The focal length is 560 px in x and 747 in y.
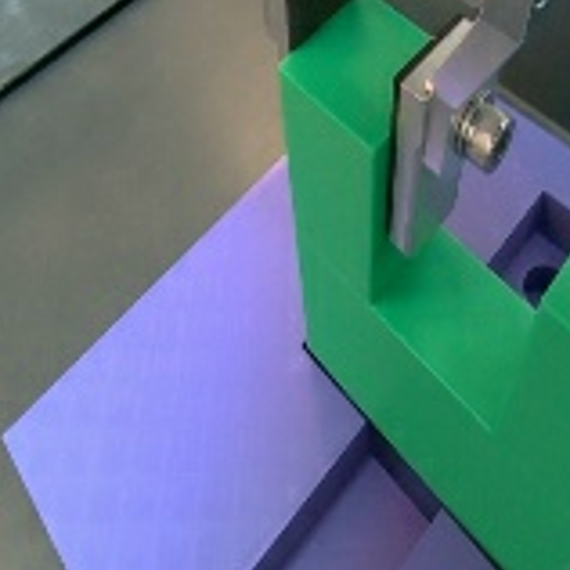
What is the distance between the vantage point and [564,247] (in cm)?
23.7

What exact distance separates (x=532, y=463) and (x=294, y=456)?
3.53 inches

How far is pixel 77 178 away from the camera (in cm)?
36.5

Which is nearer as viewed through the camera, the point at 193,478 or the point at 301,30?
the point at 301,30

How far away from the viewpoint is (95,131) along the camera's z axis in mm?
383

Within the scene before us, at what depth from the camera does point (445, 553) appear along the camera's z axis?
0.174m

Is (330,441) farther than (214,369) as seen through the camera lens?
No

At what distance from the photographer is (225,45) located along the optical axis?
0.402 m

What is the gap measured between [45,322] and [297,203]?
0.207 m

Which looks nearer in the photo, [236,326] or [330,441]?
[330,441]

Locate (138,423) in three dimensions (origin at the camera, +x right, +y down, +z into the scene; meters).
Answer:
(-0.054, 0.039, 0.215)

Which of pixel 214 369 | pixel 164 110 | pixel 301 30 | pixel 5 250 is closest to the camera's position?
pixel 301 30

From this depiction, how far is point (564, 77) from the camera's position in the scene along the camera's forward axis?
0.305m

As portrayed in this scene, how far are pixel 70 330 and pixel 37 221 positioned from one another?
7.1 centimetres

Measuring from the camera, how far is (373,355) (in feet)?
0.563

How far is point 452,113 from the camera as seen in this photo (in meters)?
0.107

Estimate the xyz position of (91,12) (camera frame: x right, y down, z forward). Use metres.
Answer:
(-0.143, -0.153, 0.433)

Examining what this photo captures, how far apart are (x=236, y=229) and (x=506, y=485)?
14.5 cm

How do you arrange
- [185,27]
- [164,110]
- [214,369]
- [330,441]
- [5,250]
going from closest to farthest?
1. [330,441]
2. [214,369]
3. [5,250]
4. [164,110]
5. [185,27]

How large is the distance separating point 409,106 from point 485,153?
0.055ft

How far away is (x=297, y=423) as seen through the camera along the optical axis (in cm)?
20.4

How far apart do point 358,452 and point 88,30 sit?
346mm

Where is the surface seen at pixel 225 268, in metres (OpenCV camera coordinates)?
(-0.025, -0.005, 0.241)
